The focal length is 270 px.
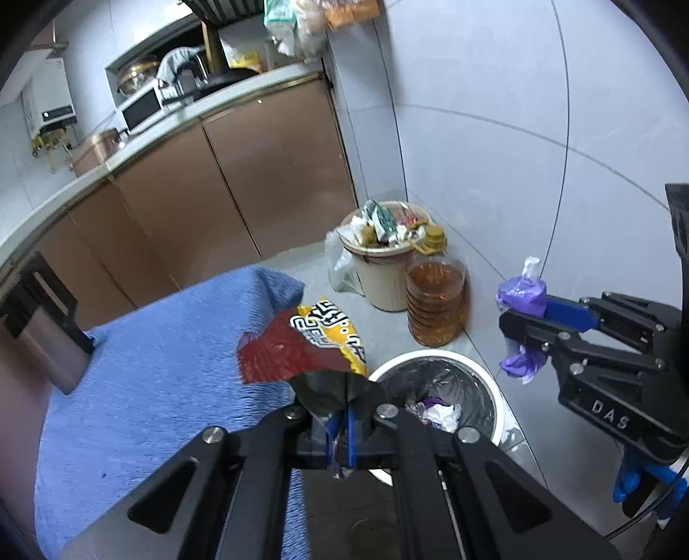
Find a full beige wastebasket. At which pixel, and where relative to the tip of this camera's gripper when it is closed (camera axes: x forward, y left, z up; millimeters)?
[379, 284], offset (653, -114, 50)

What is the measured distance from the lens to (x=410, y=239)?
0.584 metres

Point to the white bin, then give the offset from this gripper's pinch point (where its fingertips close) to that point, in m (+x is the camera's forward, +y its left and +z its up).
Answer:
(495, 409), offset (0.206, -0.245, -0.155)

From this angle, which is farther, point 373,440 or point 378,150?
point 378,150

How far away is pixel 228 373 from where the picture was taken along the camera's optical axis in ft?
0.842

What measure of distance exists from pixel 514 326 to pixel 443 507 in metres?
0.127

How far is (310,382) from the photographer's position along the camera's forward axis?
0.082 metres

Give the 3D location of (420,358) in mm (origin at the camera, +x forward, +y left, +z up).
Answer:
(446, -141, -122)

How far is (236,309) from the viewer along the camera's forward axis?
329 mm

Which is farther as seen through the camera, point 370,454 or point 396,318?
point 396,318

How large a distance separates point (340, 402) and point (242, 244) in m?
1.064

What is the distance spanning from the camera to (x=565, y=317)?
0.411ft

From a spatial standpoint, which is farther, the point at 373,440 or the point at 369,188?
the point at 369,188

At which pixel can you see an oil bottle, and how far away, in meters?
[435,302], 0.614 meters

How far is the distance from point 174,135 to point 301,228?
2.110 feet

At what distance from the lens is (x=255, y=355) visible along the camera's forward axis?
3.19 inches

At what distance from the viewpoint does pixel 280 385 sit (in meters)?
0.289

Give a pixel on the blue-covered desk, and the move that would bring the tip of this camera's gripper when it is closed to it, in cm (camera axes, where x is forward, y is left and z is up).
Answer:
(151, 388), offset (13.1, 24.7, -9.3)

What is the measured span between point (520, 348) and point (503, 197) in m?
0.365

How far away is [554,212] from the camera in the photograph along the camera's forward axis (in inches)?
10.82

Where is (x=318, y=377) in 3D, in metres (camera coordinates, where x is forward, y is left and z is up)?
(0.082, 0.007, -0.028)
